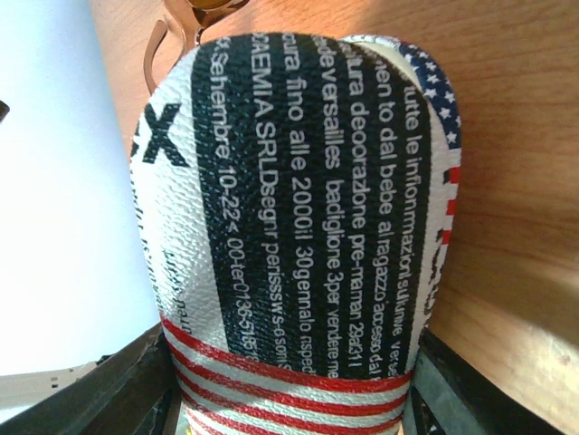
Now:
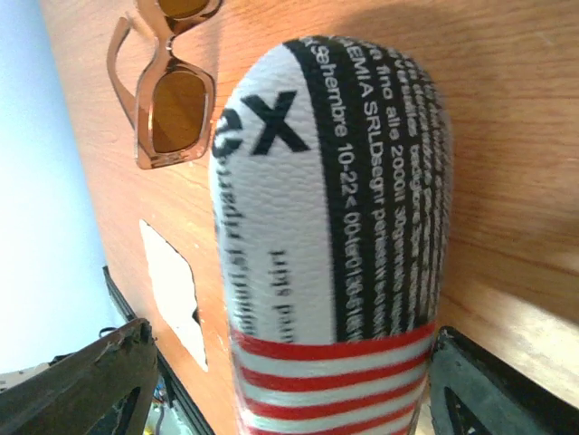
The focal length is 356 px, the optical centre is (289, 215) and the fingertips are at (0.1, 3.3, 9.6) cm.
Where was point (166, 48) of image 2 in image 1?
[194, 42]
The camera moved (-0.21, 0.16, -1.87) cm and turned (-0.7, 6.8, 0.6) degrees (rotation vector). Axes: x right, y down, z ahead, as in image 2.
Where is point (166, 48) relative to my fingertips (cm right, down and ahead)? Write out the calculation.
Match in image 1: (194, 42)
Lens distortion: small
Corrected for the turn = (194, 42) rotated by (0.7, -6.8, -0.6) degrees = (144, 31)
Parallax in x = 144 - 166 = -22 px
Pixels from centre = 144 - 289 = -145 px
Depth = (focal length × move right - pixels from centre × move ahead) / parallax = (356 × (-0.21) - (-145) × (-1.87)) / (-22) = (-74.76 - 271.15) / (-22) = -345.91 / (-22) = 15.7 cm
Right of the camera ≈ -5.5 cm
Down from the camera ≈ -7.5 cm
Offset = (right, down, depth) - fingertips = (-5.5, -7.5, 15.7) - (0.1, 3.3, 9.6) = (-5.6, -10.8, 6.1) cm
Would the fingertips close on that exact spot? no
